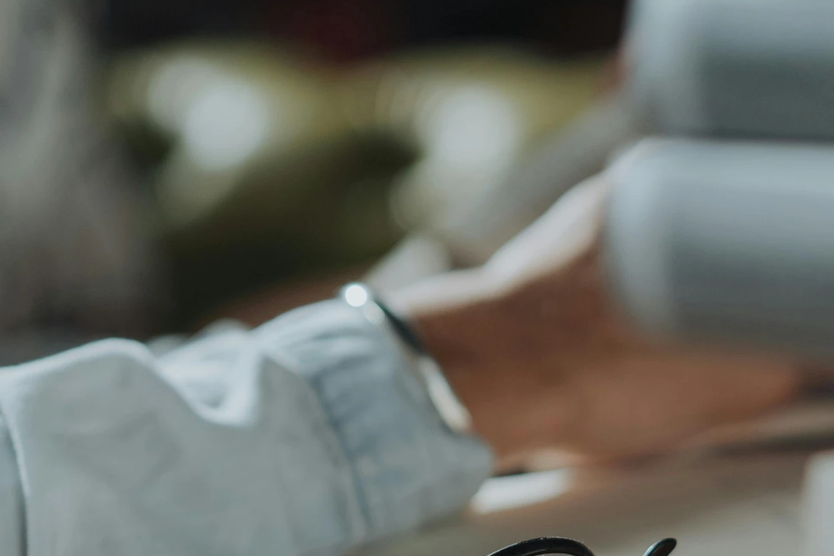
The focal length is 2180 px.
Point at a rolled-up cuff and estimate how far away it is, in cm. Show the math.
Position in the image: (379, 416)
Edge pixels: (301, 310), (446, 513)
Size in the image = sqrt((446 - 301)^2 + (513 - 310)^2) = 249 px
Actual size ≈ 7.6 cm
Distance from the camera = focal length * actual size / size in the image = 2180 * 7.6 / 249 = 66.5 cm
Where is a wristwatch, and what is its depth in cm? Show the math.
Position in the image: (412, 355)
Edge pixels: (354, 281), (470, 432)
Size in the image = sqrt((470 - 354)^2 + (432 - 281)^2) = 190 px
Actual size ≈ 6.1 cm
Distance from the camera = focal length * actual size / size in the image = 2180 * 6.1 / 190 = 70.0 cm
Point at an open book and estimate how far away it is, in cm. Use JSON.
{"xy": [619, 531], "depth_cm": 65.0}
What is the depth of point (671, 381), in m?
0.724
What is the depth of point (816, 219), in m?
0.430
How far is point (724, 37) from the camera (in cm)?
43.7
